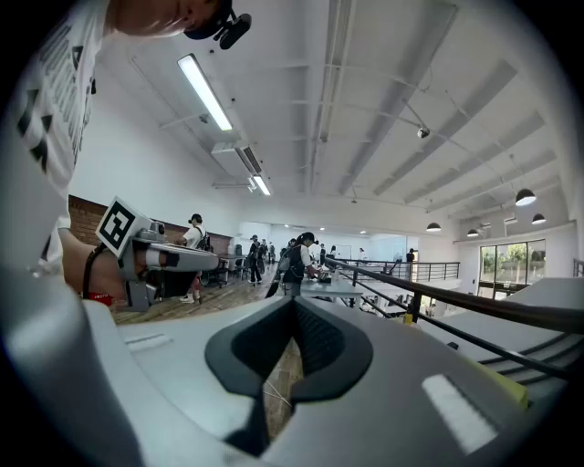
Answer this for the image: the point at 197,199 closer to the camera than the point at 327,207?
Yes.
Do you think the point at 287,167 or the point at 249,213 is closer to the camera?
The point at 287,167.
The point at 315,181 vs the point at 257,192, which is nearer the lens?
The point at 315,181.
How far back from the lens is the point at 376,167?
3.69 metres.
